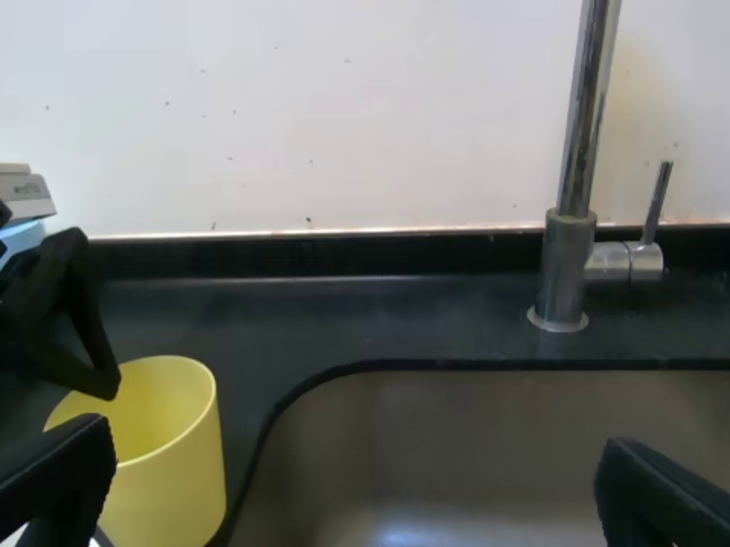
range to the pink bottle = Not in this picture.
the dark counter located at (372,328) → pixel (227,166) length = 0.217 metres.
